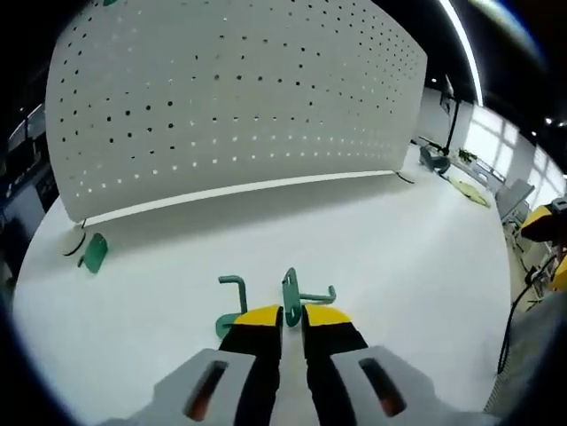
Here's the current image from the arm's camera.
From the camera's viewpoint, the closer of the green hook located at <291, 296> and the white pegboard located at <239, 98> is the green hook.
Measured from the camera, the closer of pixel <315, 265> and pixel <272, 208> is pixel <315, 265>.
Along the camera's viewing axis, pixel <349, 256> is 18.0 cm out.
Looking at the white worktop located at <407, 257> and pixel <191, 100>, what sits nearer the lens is pixel <191, 100>.
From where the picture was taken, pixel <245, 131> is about 20.9 cm away.
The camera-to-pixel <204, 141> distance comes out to 19.0 cm.
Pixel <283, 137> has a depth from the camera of 23.8 cm.
